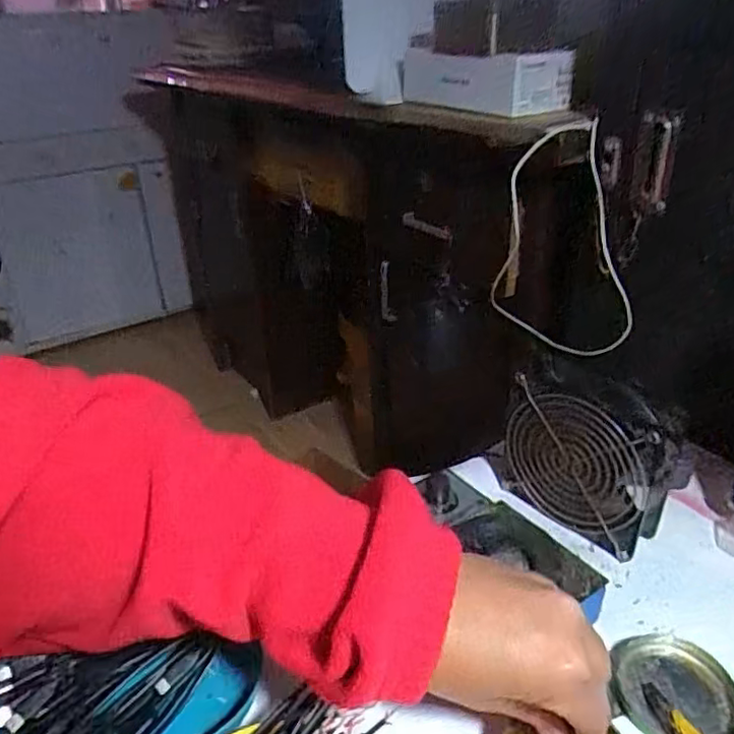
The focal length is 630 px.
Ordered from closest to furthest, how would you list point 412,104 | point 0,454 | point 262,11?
point 0,454, point 412,104, point 262,11

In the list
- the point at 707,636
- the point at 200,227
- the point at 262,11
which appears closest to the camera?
the point at 707,636

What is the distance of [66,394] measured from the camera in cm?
29.4

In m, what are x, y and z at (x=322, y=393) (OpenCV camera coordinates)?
(-0.096, 0.059, 1.364)

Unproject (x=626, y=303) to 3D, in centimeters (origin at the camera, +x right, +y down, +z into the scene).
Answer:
(24.8, -6.1, 59.8)

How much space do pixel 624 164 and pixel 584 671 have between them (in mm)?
448

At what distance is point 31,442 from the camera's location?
0.269 meters

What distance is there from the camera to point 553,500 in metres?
0.491

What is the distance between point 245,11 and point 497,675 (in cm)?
198.1

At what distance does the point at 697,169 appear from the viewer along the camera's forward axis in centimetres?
51.7

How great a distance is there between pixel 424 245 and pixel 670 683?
1.910 feet

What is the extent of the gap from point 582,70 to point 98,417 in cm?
57.3

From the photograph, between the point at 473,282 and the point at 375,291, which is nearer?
the point at 473,282

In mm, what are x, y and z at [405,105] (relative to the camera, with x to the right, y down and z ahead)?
(43, -297, 711)

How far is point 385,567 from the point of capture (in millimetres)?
259

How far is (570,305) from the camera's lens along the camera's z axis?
2.130 feet

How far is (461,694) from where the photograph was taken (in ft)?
0.910

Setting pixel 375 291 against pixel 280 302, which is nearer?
pixel 375 291

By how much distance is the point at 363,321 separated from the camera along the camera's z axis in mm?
1232

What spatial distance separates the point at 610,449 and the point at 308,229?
838mm

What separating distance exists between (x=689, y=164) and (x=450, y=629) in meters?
0.441

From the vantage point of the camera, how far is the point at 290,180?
1123 mm

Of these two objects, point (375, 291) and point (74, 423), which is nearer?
point (74, 423)
